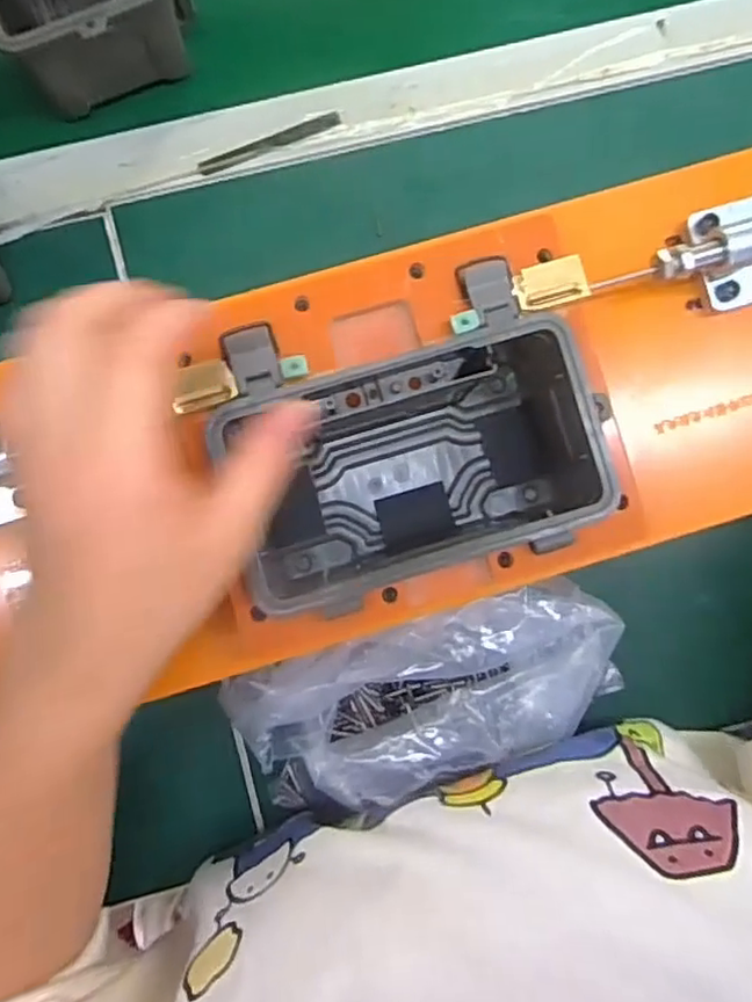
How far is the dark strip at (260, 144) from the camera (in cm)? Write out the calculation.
Edge pixels: (197, 171), (340, 116)
Real size ~ 9.3 cm
Apparent size = sqrt((340 - 197)**2 + (171 - 116)**2) = 153 px
Focal length ~ 730 px
Distance = focal length * real size / apparent size = 730 * 9.3 / 153 = 44.4 cm
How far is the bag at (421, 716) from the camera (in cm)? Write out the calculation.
Edge pixels: (243, 742), (624, 625)
Real size ~ 19.8 cm
Apparent size = sqrt((624 - 243)**2 + (742 - 625)**2) = 399 px
Distance = focal length * real size / apparent size = 730 * 19.8 / 399 = 36.2 cm
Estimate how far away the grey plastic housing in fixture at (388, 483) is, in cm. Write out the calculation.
Edge pixels: (246, 582), (614, 470)
Real size ~ 19.4 cm
Apparent size = sqrt((614 - 246)**2 + (582 - 470)**2) = 385 px
Distance = focal length * real size / apparent size = 730 * 19.4 / 385 = 36.8 cm
